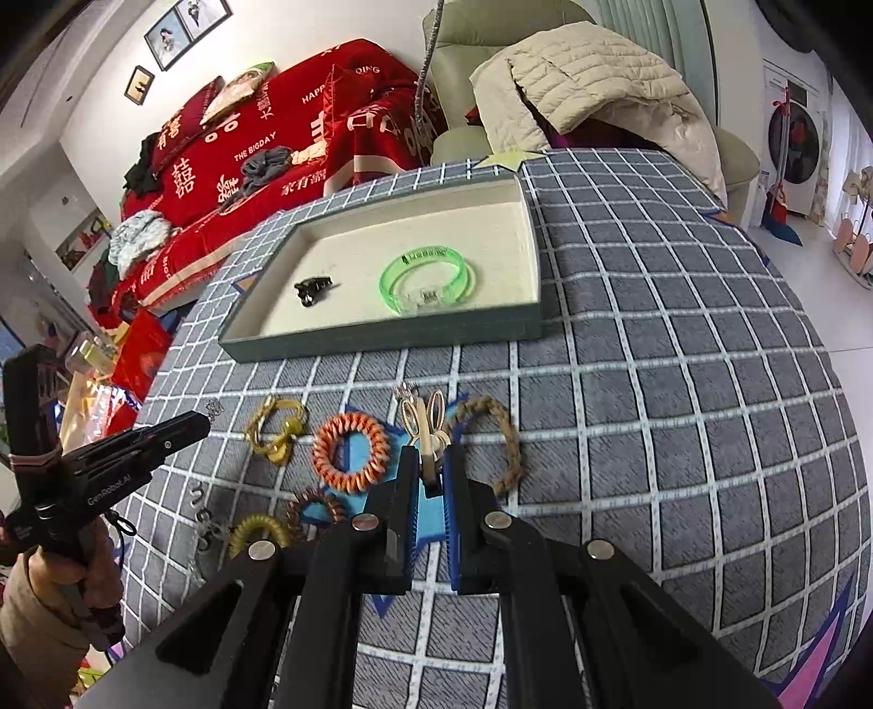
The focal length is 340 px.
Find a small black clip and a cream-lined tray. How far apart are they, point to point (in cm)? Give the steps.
Small black clip: at (310, 286), depth ≈ 31.4 cm
Cream-lined tray: at (480, 217), depth ≈ 32.9 cm
Difference in the image plane ≈ 19.0 cm
Depth difference = 32.9 - 31.4 = 1.5 cm
Total distance = sqrt(difference in the image plane^2 + depth difference^2) = sqrt(19.0^2 + 1.5^2) = 19.1 cm
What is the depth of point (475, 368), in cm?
22.1
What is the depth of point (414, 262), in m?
0.297
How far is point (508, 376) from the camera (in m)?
0.209
